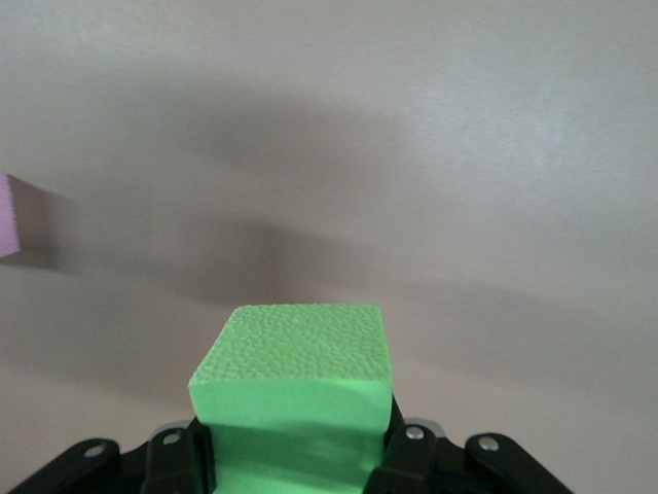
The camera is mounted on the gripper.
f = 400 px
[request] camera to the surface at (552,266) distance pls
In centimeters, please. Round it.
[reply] 28 centimeters
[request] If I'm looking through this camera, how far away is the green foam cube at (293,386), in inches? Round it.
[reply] 4 inches
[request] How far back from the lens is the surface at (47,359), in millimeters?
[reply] 338 millimeters
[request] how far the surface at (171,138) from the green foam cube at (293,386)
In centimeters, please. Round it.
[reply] 22 centimeters
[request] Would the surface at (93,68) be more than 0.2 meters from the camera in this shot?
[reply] yes
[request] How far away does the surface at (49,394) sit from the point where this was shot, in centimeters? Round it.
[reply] 35 centimeters
